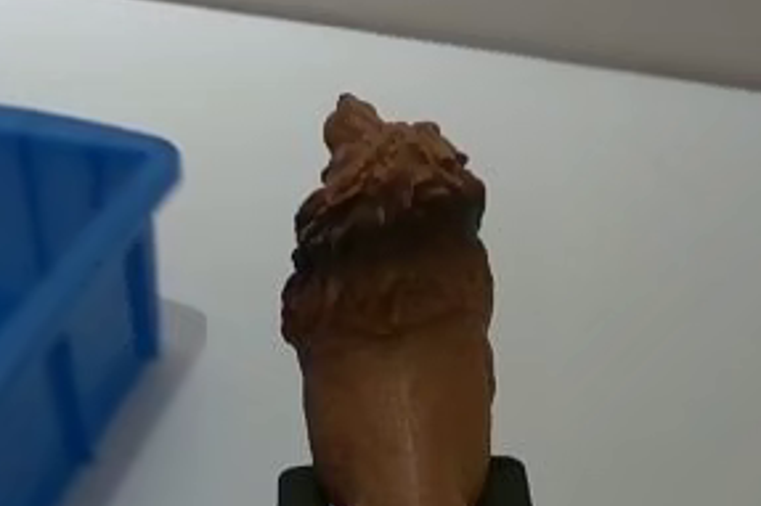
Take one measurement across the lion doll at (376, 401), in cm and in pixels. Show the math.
Real size: about 2.9 cm
Edges: (302, 403), (490, 399)
Apparent size = sqrt((490 - 302)^2 + (403 - 399)^2) = 188 px
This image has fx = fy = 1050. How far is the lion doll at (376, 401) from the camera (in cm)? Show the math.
Depth = focal length * real size / apparent size = 1050 * 2.9 / 188 = 16.2 cm
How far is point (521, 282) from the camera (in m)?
0.395
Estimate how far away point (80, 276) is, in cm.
27.0
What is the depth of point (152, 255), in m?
0.323
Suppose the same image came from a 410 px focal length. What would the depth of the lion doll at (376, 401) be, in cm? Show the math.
Depth = focal length * real size / apparent size = 410 * 2.9 / 188 = 6.3 cm
